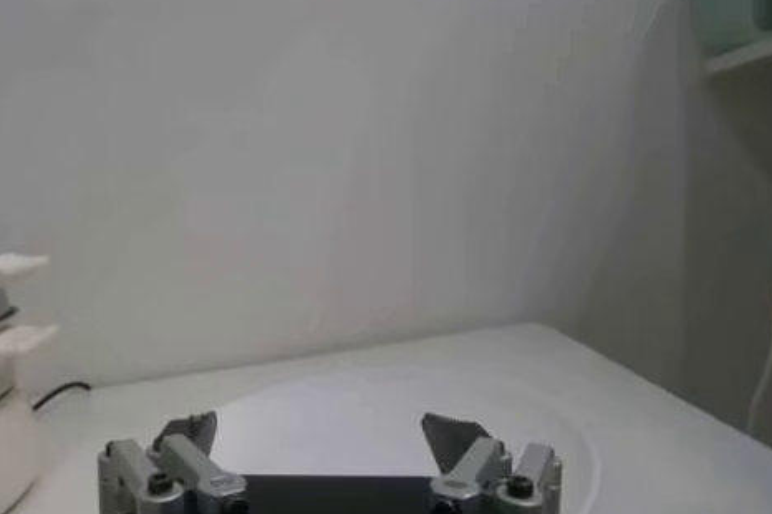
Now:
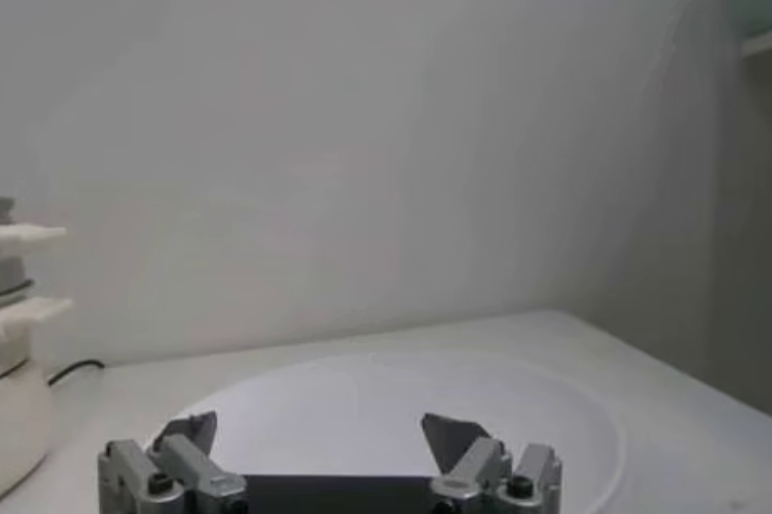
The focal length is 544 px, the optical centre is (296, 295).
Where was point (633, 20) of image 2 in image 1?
[604, 39]
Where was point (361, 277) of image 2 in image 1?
[346, 294]
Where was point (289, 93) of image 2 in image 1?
[269, 114]
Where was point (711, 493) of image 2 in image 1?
[683, 509]
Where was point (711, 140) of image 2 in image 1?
[682, 153]
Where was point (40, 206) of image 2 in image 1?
[24, 229]
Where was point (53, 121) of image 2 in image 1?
[36, 145]
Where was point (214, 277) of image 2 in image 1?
[199, 297]
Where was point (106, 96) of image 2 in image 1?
[88, 120]
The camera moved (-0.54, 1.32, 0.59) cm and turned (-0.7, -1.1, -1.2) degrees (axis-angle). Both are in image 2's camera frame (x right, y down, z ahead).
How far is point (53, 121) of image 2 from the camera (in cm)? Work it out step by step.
Match in image 1: (36, 145)
Lens distortion: small
Without the rotation = (36, 145) rotated by (0.7, 1.1, 1.2) degrees = (51, 134)
Disparity in y = 134 - 121 = 13 px
Pixels from centre = 134 - 295 = -161 px
Depth = (focal length · move down - pixels from centre · move ahead) / disparity = (544 · 1.32 - (-161) · 0.59) / 13 = (718.08 - (-94.99)) / 13 = 813.07 / 13 = 62.5 cm
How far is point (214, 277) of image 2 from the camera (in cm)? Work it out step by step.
Match in image 1: (199, 297)
Lens distortion: small
Without the rotation = (199, 297) rotated by (0.7, 1.1, 1.2) degrees = (210, 288)
Disparity in y = 288 - 277 = 11 px
Pixels from centre = 288 - 295 = -7 px
Depth = (focal length · move down - pixels from centre · move ahead) / disparity = (544 · 1.32 - (-7) · 0.59) / 11 = (718.08 - (-4.13)) / 11 = 722.21 / 11 = 65.7 cm
